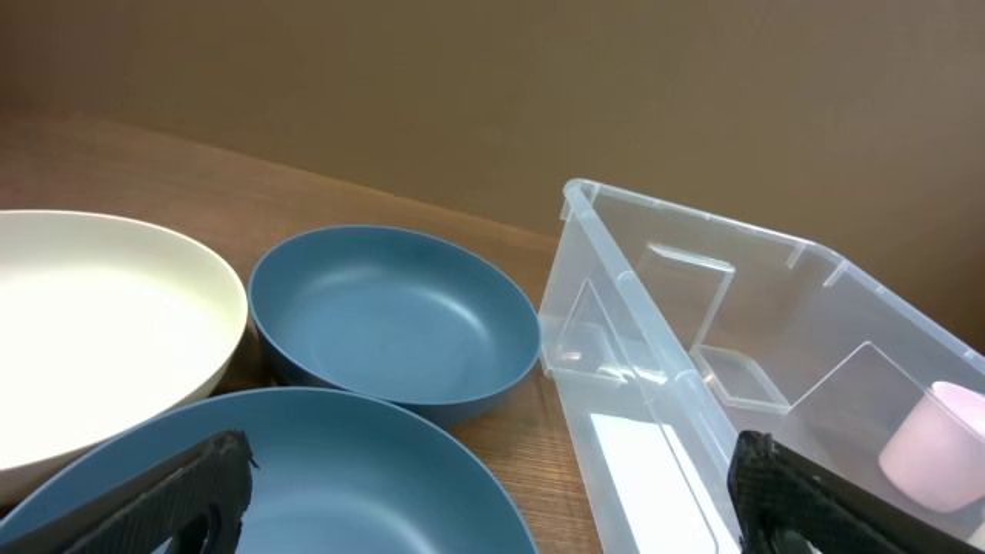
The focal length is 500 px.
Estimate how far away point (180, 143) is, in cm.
55.2
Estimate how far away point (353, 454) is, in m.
0.255
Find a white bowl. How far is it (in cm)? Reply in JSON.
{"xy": [125, 299], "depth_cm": 33.2}
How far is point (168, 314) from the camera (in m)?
0.333
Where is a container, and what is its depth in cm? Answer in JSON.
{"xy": [724, 331], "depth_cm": 46.4}
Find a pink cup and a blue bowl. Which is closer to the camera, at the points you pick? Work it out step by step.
Pink cup: pixel (931, 459), depth: about 31.7 cm
Blue bowl: pixel (397, 322), depth: about 39.2 cm
Depths: 31.7 < 39.2
Answer: pink cup
